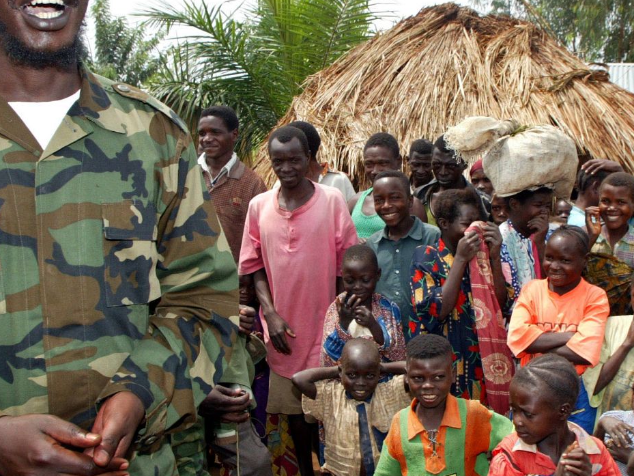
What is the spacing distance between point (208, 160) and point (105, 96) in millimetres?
3006

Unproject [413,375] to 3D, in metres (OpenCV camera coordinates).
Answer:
(0.38, 0.54, 2.75)

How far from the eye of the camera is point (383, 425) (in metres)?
3.13

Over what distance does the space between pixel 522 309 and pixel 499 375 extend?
1.18 feet

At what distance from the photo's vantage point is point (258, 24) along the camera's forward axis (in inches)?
350

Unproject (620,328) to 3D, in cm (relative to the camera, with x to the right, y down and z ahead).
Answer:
(143, 42, 326)

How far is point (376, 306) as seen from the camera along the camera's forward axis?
3528mm

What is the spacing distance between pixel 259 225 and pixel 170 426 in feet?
8.13

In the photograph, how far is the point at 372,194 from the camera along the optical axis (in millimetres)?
4320

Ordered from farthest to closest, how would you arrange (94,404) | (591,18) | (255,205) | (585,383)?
(591,18) → (255,205) → (585,383) → (94,404)

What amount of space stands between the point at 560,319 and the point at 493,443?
0.77 metres

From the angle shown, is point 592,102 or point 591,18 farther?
point 591,18

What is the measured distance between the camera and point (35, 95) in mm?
1664

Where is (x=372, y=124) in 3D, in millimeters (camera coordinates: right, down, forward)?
(535, -1076, 6700)

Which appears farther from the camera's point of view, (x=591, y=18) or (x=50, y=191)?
(x=591, y=18)

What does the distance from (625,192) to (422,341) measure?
180cm

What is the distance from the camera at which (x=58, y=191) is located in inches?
60.4

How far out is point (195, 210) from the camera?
173 cm

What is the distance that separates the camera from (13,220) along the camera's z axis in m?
1.49

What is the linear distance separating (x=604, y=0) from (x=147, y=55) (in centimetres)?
1462

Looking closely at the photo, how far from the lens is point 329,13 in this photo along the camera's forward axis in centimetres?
844

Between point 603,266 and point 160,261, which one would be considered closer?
point 160,261

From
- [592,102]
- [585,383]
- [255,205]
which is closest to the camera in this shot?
[585,383]
